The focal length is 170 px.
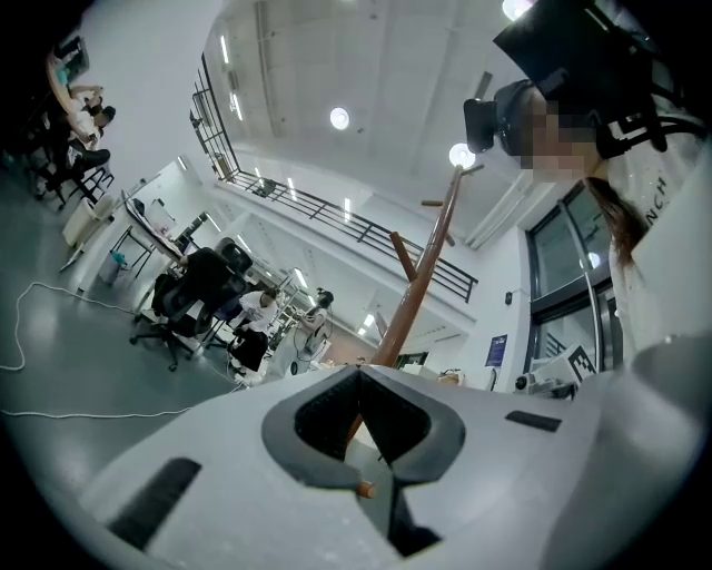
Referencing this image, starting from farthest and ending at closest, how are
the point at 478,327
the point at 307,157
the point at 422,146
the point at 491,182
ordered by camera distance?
1. the point at 307,157
2. the point at 422,146
3. the point at 491,182
4. the point at 478,327

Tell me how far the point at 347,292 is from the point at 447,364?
330.6 cm

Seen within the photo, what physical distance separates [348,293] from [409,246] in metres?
2.31

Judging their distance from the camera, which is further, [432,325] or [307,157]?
[307,157]

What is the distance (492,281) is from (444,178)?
297.0 centimetres

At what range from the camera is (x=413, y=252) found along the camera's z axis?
371.2cm

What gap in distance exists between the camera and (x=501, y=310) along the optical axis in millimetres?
2206

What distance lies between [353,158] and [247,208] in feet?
11.61

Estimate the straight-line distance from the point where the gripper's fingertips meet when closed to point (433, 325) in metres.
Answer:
4.50

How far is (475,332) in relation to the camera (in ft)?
8.45

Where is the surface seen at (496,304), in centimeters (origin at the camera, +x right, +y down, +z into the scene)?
(237.9, 34.8, 237.8)

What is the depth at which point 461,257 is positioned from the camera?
12.326ft

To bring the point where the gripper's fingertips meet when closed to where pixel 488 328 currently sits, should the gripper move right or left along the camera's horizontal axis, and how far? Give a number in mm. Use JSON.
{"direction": "right", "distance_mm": 2129}

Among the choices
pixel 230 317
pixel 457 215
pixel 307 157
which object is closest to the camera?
pixel 230 317

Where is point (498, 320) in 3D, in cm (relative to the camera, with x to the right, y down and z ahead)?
(222.0, 56.5, 214.9)

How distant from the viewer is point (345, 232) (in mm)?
3807

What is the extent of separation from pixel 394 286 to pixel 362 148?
14.323 ft

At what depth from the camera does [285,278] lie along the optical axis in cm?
296.5

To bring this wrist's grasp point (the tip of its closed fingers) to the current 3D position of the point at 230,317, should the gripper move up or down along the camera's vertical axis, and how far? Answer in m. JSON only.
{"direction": "down", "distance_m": 0.430}

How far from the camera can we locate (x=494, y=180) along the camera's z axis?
2.89 metres

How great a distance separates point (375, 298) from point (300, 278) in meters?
2.87

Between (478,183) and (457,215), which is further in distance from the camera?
(457,215)

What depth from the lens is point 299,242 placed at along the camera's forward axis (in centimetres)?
367.3

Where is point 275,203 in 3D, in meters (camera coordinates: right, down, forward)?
(-2.103, -2.084, 3.830)

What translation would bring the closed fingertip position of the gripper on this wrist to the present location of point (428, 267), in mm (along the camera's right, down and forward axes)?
(123, -83, 183)

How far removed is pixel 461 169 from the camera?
49.2 cm
